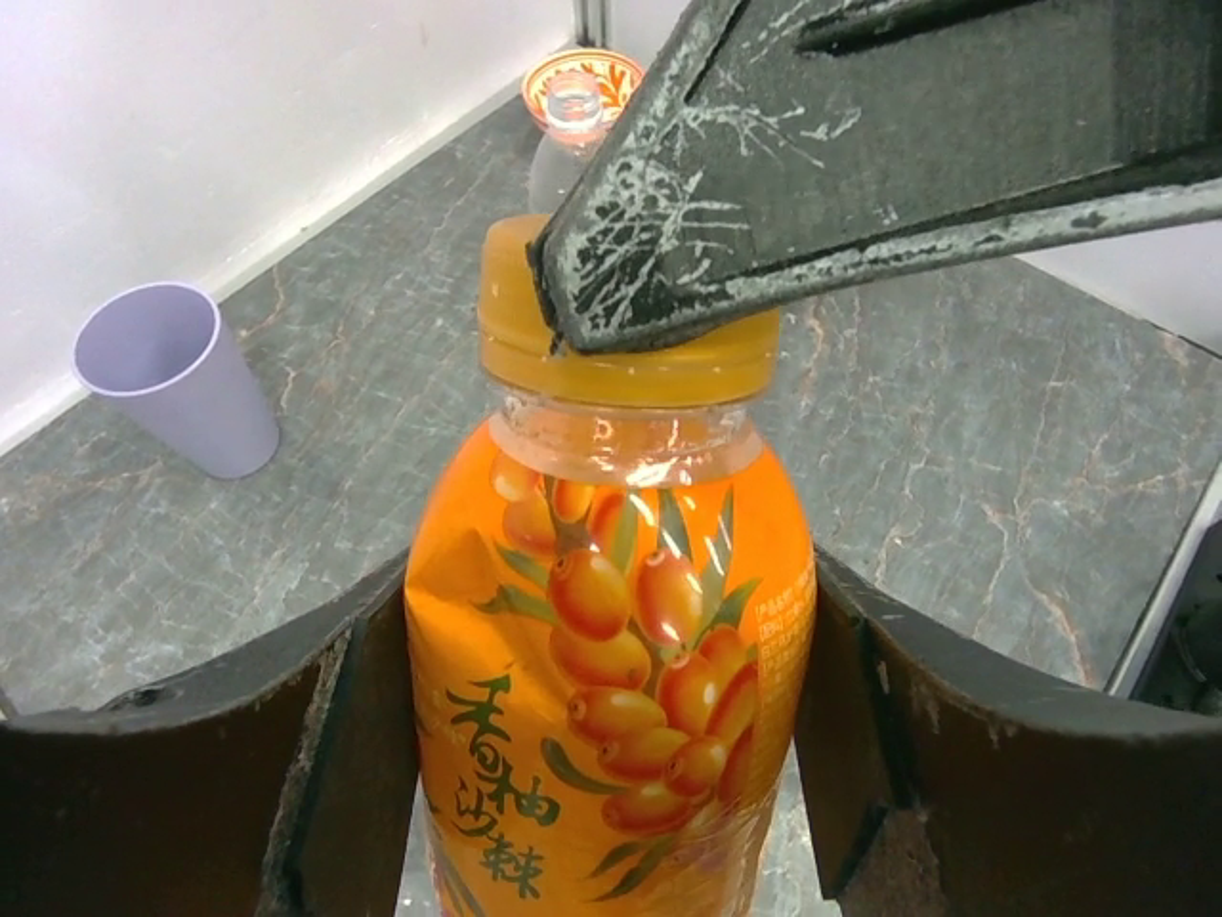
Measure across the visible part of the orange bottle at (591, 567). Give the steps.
True size ≈ 5.9 cm
Edges: (409, 567), (812, 567)
Size in pixels = 812 - 409 = 403 px
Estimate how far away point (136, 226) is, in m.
0.57
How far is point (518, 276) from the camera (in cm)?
9.2
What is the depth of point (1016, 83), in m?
0.07
